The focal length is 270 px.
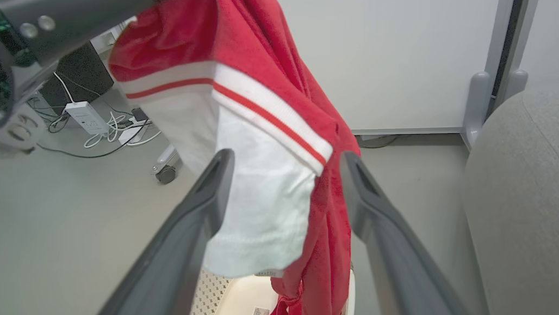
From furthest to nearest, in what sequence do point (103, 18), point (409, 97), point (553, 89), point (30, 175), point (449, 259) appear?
point (30, 175)
point (409, 97)
point (449, 259)
point (553, 89)
point (103, 18)

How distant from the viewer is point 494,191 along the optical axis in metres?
0.36

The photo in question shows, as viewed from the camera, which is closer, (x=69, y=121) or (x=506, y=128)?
(x=506, y=128)

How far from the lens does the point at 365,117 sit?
30.25 inches

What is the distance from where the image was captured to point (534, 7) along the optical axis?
1.614 ft

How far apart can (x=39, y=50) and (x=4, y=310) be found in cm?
97.0

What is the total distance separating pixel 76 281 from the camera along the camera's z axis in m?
0.70

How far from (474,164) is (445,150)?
0.36m

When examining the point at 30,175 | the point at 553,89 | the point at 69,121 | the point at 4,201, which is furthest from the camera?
the point at 69,121

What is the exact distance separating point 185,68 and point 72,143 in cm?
160.5

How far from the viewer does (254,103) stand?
11.7cm

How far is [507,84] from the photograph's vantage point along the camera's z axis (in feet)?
1.97

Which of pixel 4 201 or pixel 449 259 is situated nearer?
pixel 449 259

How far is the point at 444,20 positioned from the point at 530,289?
0.55 meters

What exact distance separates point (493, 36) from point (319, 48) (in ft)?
1.30

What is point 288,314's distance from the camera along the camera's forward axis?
0.42 meters

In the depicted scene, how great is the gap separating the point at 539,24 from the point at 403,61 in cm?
28.2

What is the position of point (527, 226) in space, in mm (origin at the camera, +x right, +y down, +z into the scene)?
(270, 76, 273)

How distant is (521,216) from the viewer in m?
0.29

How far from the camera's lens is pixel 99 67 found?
1902 millimetres

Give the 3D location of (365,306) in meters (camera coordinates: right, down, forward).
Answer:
(0.160, 0.280, 0.502)

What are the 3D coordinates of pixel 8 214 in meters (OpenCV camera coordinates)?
(-1.044, 0.220, 1.014)
